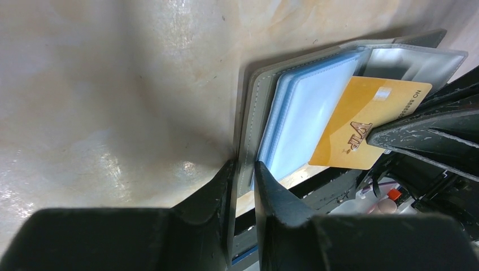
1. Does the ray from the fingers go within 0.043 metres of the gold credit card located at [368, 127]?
No.
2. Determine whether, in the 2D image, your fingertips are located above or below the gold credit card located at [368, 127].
Below.
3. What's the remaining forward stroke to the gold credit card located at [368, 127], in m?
0.034 metres.
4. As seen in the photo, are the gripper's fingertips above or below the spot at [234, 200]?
Above.
